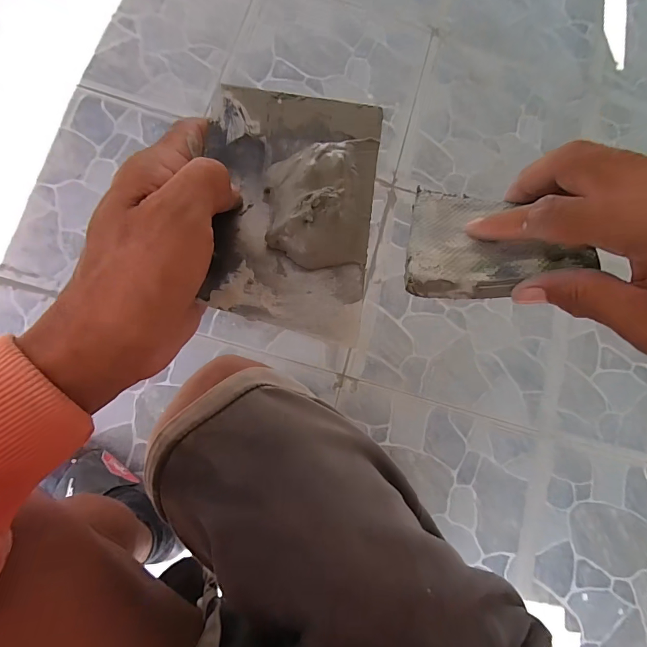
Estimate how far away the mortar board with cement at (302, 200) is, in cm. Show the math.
Endpoints: (300, 94), (275, 326)
True size ≈ 12.1 cm
Apparent size = √((300 − 275)² + (326 − 94)²) = 233 px
Focal length ≈ 370 px
Distance from the camera = focal length × true size / apparent size = 370 × 12.1 / 233 = 19.2 cm
